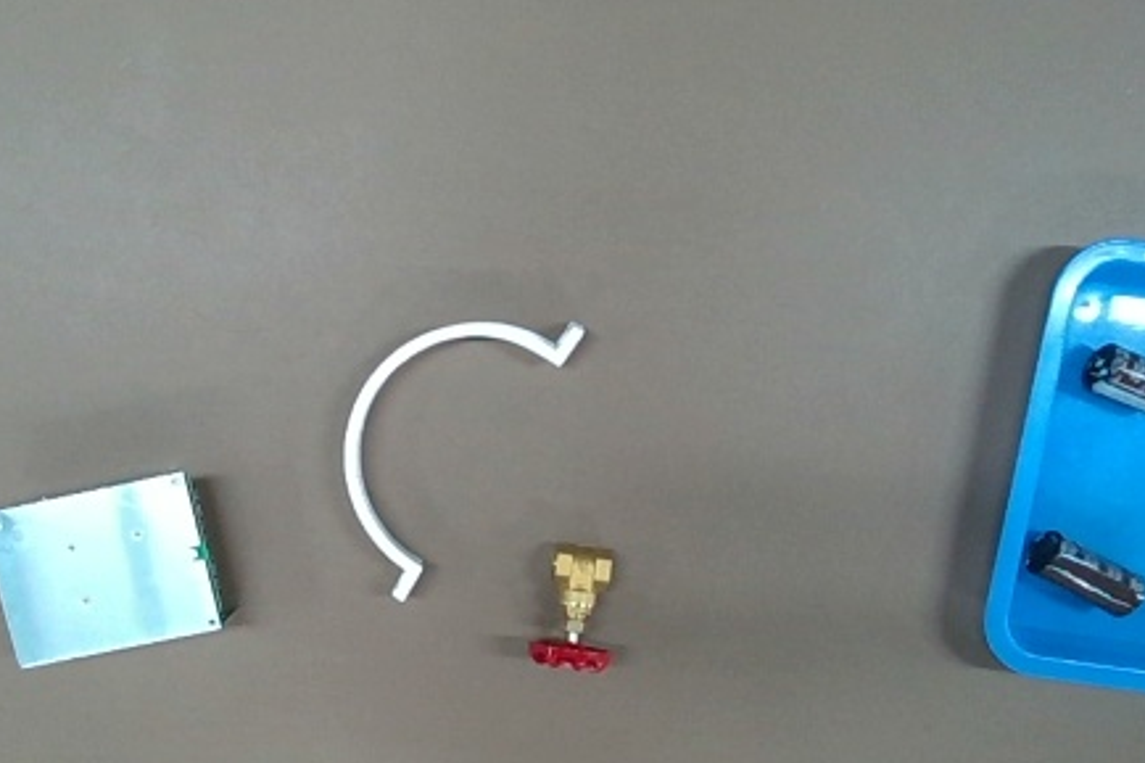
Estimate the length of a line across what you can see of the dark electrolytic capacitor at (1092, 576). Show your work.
Actual size: about 7.0 cm
Opposite edges: (1031, 544), (1141, 603)
Size in pixels = sqrt((1141 - 1031)^2 + (603 - 544)^2) = 125 px
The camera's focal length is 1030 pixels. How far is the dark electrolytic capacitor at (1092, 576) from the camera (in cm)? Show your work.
Depth = focal length * actual size / size in pixels = 1030 * 7.0 / 125 = 57.7 cm
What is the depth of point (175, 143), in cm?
61.6
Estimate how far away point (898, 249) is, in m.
0.616
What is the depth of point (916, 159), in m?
0.609
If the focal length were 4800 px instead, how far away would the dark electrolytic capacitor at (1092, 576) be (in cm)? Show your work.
Depth = focal length * actual size / size in pixels = 4800 * 7.0 / 125 = 268.8 cm
